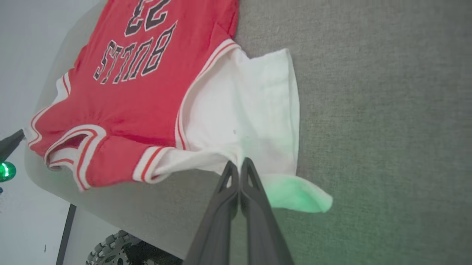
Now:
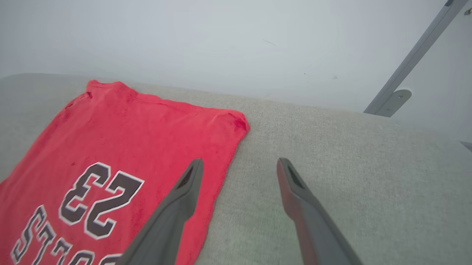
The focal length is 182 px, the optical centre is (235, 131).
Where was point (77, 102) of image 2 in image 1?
out of view
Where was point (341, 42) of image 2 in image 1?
out of view
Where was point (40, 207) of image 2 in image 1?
[110, 42]
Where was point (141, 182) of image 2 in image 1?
out of view
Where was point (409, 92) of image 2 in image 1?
out of view
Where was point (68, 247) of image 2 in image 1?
[133, 46]
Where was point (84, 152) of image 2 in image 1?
[133, 1]
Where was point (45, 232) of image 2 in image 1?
[116, 51]
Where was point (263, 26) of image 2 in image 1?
out of view
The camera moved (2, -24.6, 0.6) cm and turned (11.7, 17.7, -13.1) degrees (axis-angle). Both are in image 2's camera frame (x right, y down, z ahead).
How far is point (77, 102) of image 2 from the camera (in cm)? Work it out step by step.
Match in image 1: out of view, so can't triangulate
Depth by eye ≈ 34.9 cm
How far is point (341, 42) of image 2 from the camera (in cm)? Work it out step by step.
Match in image 1: out of view, so can't triangulate
Depth by eye ≈ 30.9 cm
